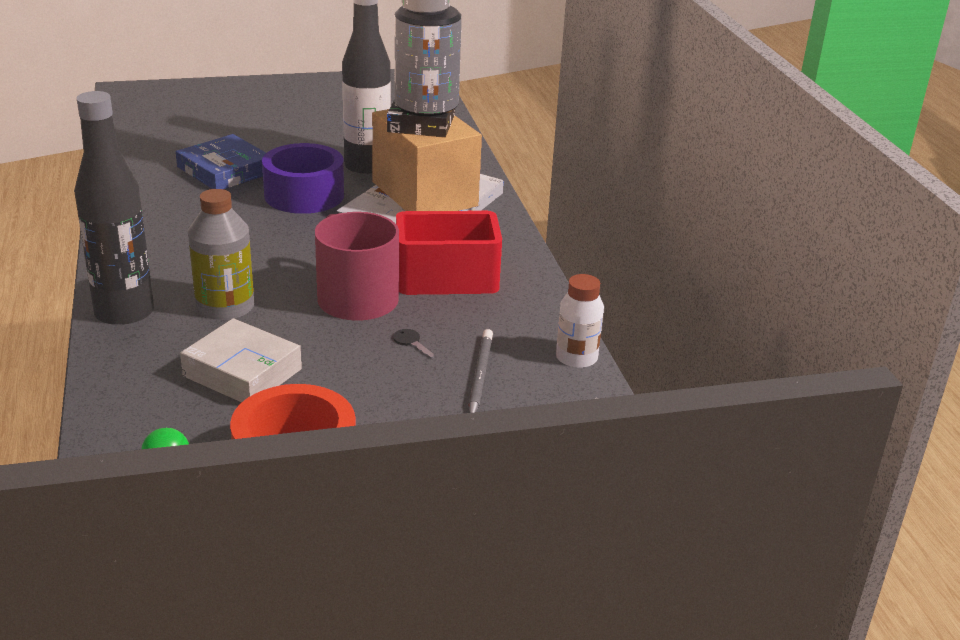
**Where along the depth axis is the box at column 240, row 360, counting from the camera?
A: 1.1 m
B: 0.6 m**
A

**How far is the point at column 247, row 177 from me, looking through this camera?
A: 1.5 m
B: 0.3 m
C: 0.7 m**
A

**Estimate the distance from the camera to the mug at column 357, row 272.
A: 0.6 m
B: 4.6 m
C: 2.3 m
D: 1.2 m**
D

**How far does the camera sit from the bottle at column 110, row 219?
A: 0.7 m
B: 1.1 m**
B

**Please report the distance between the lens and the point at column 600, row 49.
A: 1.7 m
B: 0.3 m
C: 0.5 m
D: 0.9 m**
A

